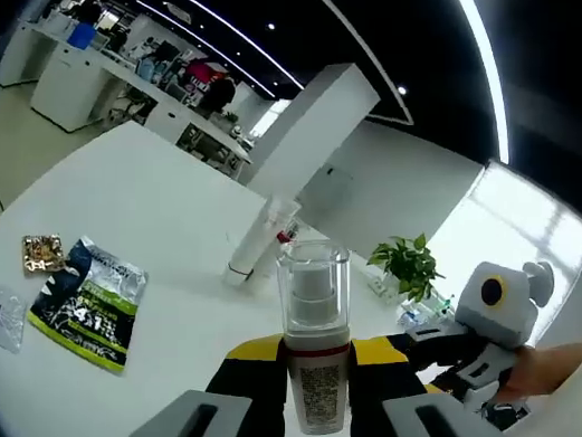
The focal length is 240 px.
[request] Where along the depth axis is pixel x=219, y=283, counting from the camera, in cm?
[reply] 38.6 cm
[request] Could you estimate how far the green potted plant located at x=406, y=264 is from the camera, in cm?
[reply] 102.1 cm
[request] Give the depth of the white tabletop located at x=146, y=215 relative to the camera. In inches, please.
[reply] 15.4 in
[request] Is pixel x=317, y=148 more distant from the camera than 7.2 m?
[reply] No
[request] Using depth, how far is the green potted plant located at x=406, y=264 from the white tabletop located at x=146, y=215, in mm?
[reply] 1062 mm
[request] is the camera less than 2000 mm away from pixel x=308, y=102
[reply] No
